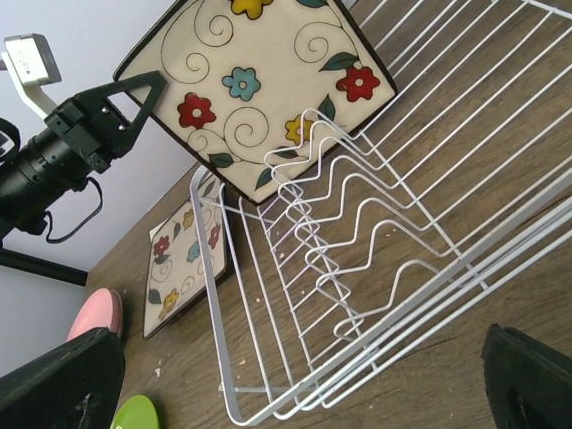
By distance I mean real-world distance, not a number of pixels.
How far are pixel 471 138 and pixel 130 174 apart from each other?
687 millimetres

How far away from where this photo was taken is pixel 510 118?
337 millimetres

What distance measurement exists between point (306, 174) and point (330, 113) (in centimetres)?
9.5

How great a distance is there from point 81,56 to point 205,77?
35.7 centimetres

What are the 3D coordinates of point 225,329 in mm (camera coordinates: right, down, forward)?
(-79, 151, 517)

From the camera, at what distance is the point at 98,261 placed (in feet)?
3.39

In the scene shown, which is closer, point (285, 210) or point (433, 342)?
point (433, 342)

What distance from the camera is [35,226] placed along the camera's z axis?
40.7 cm

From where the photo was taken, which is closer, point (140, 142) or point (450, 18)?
point (450, 18)

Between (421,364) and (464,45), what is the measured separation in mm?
324

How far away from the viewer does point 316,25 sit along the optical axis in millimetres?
377

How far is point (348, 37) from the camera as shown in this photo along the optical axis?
0.39 meters

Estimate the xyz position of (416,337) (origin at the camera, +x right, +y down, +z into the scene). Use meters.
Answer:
(0.111, 0.104, 0.328)

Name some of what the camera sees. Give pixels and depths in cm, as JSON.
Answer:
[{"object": "wavy dividers", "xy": [372, 241], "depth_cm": 39.2}]

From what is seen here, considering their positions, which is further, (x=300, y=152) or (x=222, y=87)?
(x=300, y=152)

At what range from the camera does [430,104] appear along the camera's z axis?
40.7 cm

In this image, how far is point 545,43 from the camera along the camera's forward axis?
1.114 feet

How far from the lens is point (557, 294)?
0.27 meters
